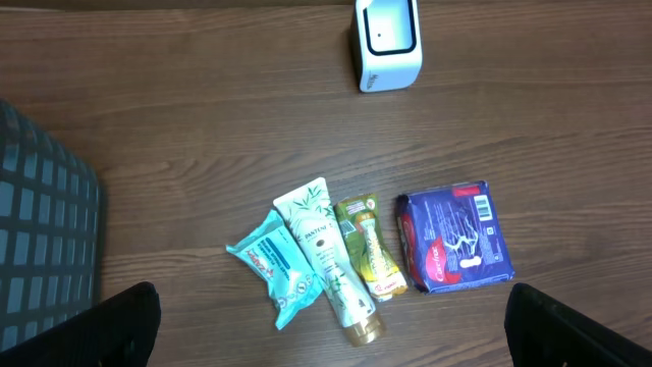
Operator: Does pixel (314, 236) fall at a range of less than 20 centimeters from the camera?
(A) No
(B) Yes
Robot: A
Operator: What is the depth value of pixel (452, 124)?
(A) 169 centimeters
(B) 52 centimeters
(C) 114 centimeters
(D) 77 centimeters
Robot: B
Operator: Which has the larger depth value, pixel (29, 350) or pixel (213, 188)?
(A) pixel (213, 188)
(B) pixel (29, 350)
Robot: A
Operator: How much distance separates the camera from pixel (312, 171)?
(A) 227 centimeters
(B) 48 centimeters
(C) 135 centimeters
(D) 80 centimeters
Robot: B
